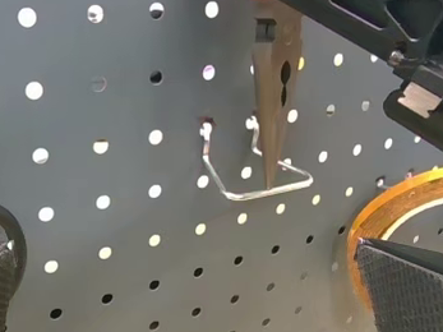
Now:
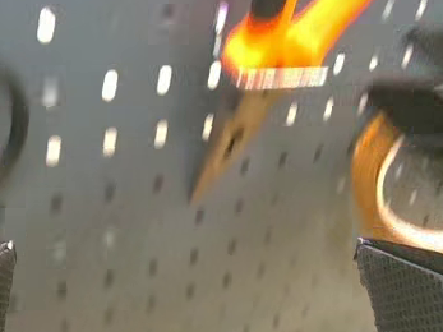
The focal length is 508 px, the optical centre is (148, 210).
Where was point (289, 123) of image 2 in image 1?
[279, 213]
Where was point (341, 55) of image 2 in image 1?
[323, 153]
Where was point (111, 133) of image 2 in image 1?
[107, 248]
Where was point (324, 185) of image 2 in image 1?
[318, 271]
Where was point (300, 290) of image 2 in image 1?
out of view
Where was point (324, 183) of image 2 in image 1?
[318, 268]
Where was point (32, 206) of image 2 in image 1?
[33, 322]
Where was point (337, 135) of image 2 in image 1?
[326, 224]
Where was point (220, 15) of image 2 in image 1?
[204, 133]
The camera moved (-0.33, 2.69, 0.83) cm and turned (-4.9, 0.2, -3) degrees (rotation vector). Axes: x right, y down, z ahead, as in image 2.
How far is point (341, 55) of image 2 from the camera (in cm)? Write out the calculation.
Same point in image 1: (323, 153)
Lens distortion: small
Corrected for the turn = (323, 153) rotated by (4.9, -0.2, 3) degrees = (327, 118)
Shift in y = 118 - 55 = 63 px
Pixels from centre = 118 - 210 = -92 px
Depth = (focal length · move down - pixels from centre · move ahead) / shift = (508 · 2.69 - (-92) · 0.83) / 63 = (1366.52 - (-76.36)) / 63 = 1442.88 / 63 = 22.9 cm
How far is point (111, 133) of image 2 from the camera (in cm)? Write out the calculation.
Same point in image 1: (107, 248)
Lens distortion: small
Corrected for the turn = (107, 248) rotated by (4.9, -0.2, 3) degrees = (105, 202)
Shift in y = 202 - 133 = 69 px
Pixels from centre = 202 - 210 = -8 px
Depth = (focal length · move down - pixels from centre · move ahead) / shift = (508 · 2.69 - (-8) · 0.83) / 69 = (1366.52 - (-6.64)) / 69 = 1373.16 / 69 = 19.9 cm
